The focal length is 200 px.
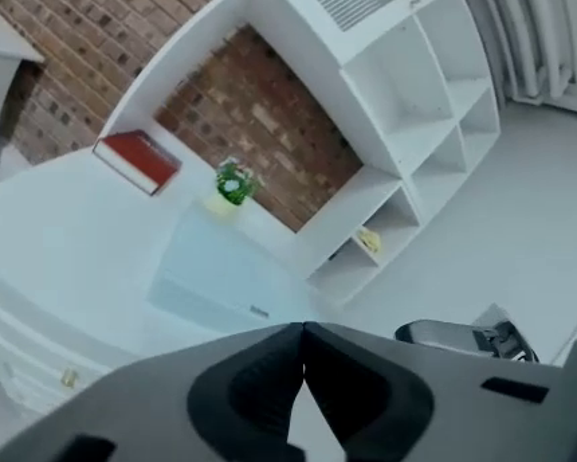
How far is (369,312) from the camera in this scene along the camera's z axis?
1069 millimetres

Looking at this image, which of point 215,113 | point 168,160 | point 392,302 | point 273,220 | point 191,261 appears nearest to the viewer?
point 191,261

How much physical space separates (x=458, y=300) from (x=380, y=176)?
72.0 cm

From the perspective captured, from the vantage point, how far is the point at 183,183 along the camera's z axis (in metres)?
0.596

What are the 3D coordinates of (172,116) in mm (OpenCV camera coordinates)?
(-413, -399, 603)

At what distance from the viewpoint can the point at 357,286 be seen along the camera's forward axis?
839 millimetres

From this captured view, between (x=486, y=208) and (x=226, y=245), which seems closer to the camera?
(x=226, y=245)

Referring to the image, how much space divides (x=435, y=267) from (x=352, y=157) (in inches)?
28.97

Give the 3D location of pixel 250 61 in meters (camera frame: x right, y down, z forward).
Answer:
(-0.142, -0.590, 0.573)

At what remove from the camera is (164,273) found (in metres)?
0.311

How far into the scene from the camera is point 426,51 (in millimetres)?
415

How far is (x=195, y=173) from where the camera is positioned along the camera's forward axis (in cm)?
65.8

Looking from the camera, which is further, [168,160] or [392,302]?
[392,302]

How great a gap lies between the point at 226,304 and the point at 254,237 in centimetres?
39.2

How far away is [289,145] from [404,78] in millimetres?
534

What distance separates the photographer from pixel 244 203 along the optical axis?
0.749 meters

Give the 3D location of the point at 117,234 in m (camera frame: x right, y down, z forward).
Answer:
(-0.281, 0.007, 0.280)

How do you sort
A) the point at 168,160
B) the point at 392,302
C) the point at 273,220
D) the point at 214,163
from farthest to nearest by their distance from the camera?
the point at 392,302 → the point at 273,220 → the point at 214,163 → the point at 168,160

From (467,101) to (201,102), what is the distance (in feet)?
3.307

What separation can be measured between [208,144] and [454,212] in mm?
1332

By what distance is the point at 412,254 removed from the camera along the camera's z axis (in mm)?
1061

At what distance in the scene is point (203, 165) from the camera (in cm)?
65.8
